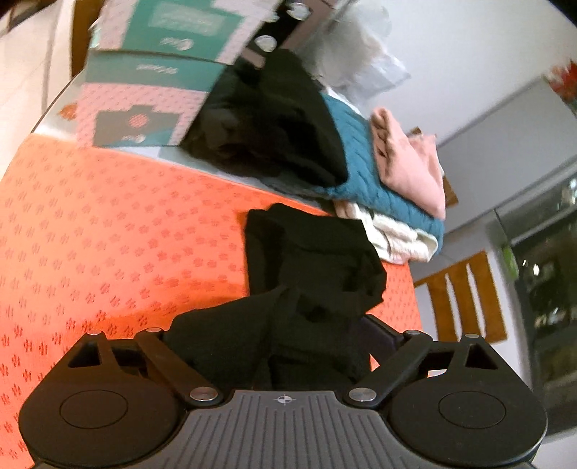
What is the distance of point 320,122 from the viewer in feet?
1.06

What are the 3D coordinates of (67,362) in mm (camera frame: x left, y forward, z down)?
(72, 62, 38)

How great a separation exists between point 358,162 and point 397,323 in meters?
0.32

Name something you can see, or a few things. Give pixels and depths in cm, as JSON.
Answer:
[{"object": "dark garment", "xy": [266, 122], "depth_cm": 29.7}, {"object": "teal knit", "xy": [360, 162], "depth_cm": 44.1}, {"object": "tablecloth", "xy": [108, 235], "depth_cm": 24.7}]

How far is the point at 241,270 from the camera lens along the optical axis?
336mm

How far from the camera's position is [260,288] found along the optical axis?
1.089ft

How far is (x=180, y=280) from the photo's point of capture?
281 mm

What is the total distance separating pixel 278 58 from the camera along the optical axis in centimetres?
32.9

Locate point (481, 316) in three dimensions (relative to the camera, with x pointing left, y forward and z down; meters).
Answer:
(-0.863, 0.926, 0.302)

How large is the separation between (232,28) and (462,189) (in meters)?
1.35

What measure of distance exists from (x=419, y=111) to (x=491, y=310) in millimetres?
971

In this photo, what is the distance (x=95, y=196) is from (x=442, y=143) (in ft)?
5.23

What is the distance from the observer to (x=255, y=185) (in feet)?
1.37

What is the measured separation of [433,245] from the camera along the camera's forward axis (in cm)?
55.6

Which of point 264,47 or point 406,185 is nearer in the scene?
point 406,185

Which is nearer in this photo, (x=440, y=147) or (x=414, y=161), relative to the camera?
(x=414, y=161)

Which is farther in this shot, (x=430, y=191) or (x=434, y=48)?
(x=434, y=48)

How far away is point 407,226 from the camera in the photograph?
510mm
